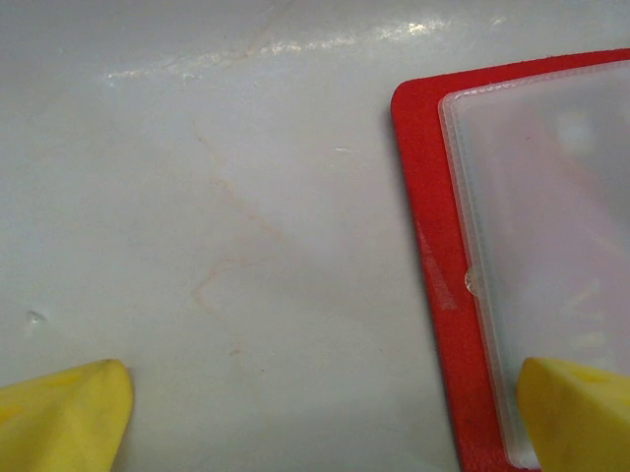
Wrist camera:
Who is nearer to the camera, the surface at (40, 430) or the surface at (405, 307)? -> The surface at (40, 430).
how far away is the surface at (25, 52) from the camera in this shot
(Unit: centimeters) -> Somewhere near 9.9 cm.
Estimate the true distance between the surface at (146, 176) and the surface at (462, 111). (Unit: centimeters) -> It comes to 8.5 cm.
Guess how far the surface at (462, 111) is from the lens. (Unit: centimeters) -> Looks like 10.3 cm.
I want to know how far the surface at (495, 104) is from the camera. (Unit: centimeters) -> Approximately 10.4 cm.
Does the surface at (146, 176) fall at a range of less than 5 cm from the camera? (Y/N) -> N
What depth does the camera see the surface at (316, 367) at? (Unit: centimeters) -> The surface at (316, 367) sits about 9.9 cm away.
